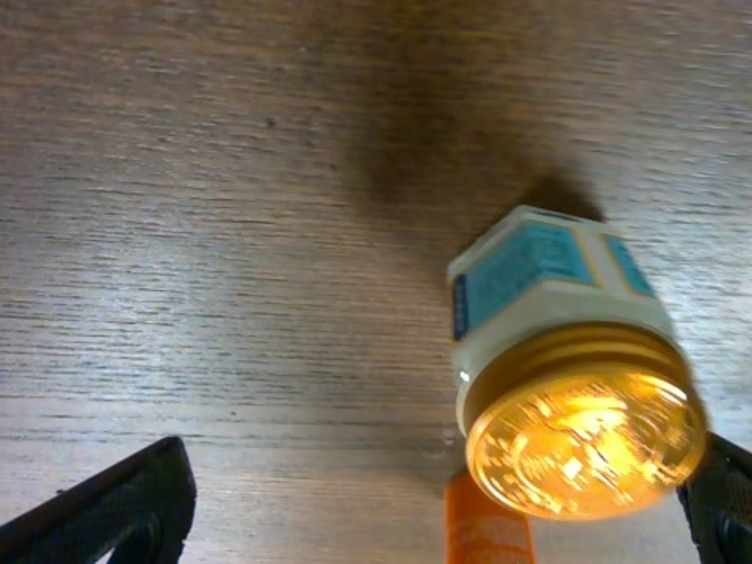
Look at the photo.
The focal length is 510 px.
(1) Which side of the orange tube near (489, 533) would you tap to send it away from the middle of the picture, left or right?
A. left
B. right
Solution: A.
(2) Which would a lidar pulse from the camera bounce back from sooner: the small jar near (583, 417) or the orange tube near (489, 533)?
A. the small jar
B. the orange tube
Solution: A.
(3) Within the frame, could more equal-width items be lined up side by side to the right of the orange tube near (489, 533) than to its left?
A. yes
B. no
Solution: B.
